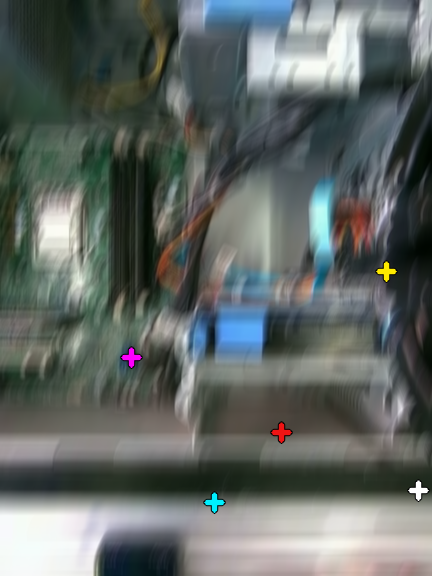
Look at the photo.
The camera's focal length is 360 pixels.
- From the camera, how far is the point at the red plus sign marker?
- 260mm
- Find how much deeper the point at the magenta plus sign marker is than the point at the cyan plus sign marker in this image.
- 147mm
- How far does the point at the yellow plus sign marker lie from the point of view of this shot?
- 116mm
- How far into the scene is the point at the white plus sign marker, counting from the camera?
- 179mm
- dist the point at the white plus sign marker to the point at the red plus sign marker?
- 99mm
